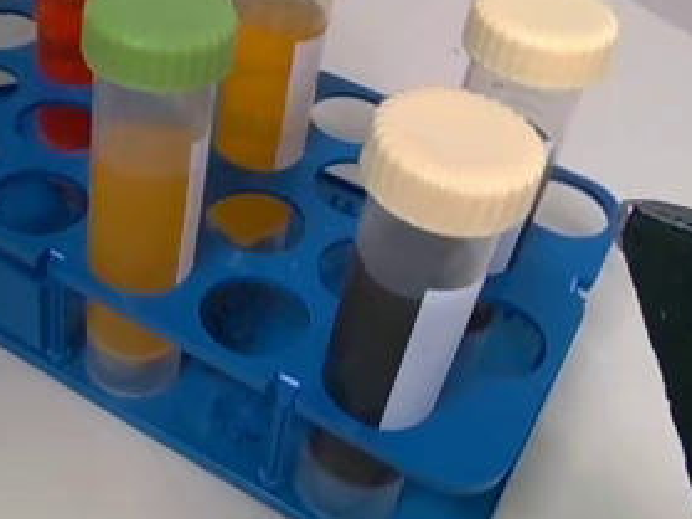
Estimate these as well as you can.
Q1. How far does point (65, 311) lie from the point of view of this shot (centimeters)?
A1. 26.2 centimeters.

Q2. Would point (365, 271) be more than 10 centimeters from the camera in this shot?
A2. yes

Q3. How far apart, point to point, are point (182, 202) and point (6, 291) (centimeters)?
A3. approx 6.8 centimeters

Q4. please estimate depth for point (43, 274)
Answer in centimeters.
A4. About 25.5 centimeters from the camera.

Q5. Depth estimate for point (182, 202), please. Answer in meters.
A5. That's 0.234 meters.

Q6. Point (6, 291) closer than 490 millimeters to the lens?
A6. yes

